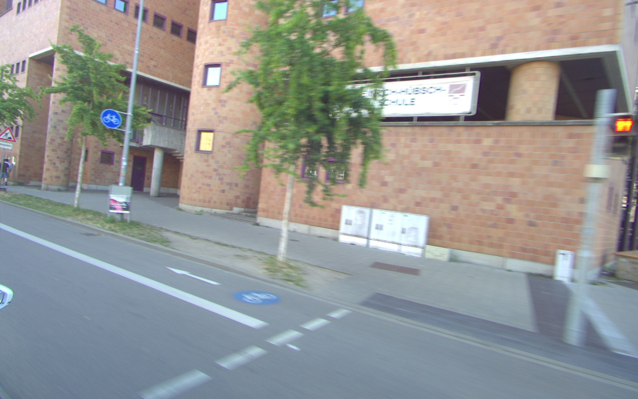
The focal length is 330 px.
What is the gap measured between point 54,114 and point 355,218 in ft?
66.9

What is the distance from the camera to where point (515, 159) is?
10.3m

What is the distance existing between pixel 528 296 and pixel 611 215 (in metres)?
8.15

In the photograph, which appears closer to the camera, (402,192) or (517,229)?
(517,229)

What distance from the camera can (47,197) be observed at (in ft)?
56.6

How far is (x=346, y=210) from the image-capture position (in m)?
12.5

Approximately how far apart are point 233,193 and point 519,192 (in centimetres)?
1268

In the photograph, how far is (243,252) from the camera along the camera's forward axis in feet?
29.6

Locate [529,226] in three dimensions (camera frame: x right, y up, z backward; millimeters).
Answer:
(6391, -541, -10020)

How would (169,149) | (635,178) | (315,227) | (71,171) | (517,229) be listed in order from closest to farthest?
1. (517,229)
2. (315,227)
3. (635,178)
4. (169,149)
5. (71,171)

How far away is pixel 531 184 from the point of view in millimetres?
10046

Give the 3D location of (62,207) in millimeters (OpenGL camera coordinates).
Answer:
(-11033, 13, -14025)

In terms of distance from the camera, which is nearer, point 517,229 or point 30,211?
point 517,229

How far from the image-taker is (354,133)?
7140 millimetres

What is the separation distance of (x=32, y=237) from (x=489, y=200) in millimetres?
12591

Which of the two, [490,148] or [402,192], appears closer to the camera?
[490,148]

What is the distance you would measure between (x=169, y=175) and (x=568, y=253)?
28028 mm

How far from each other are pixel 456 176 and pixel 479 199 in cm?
104

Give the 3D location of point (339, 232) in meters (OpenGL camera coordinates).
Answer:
(0.76, -0.93, -12.93)

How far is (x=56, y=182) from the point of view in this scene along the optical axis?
810 inches

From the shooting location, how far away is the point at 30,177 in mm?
22935

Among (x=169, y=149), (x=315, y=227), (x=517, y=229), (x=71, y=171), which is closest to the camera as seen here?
(x=517, y=229)

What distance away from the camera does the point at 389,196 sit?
12182 mm
